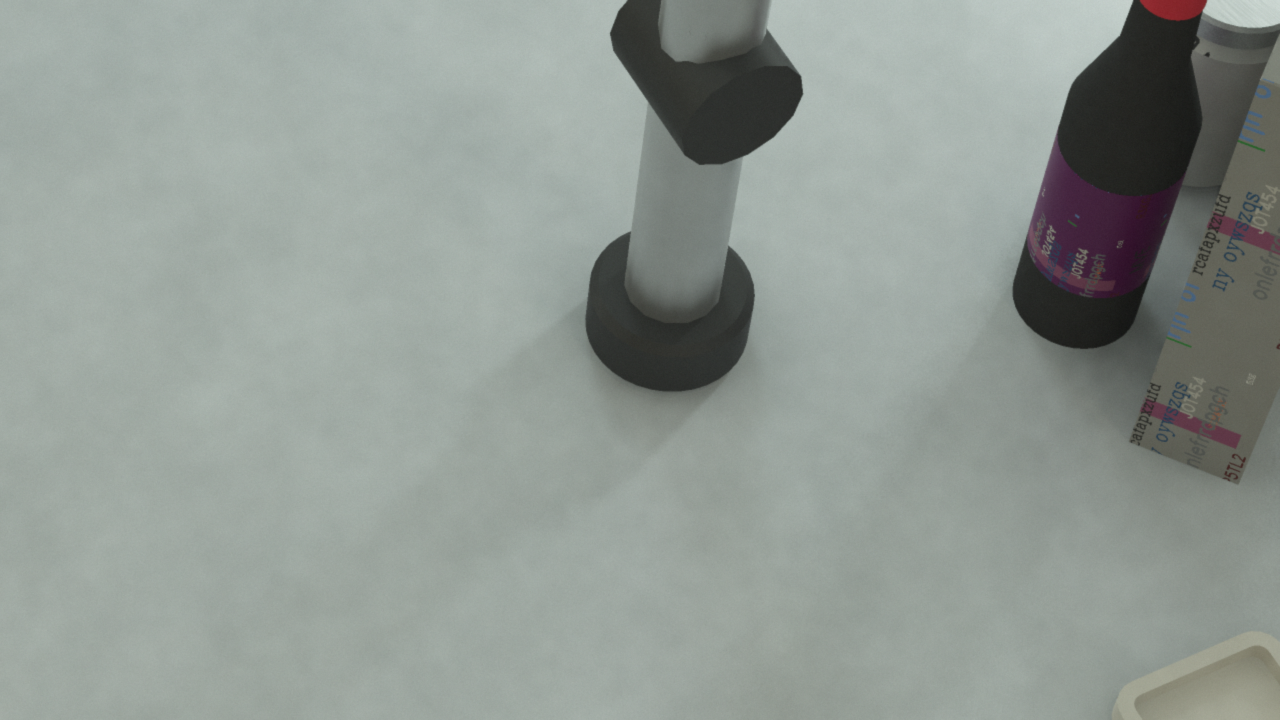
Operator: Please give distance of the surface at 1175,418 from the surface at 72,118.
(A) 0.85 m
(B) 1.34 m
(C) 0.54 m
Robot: (C) 0.54 m
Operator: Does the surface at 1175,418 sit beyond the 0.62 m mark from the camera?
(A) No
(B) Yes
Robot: (B) Yes
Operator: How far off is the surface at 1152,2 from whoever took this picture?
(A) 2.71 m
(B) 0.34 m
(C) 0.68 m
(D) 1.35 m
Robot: (D) 1.35 m
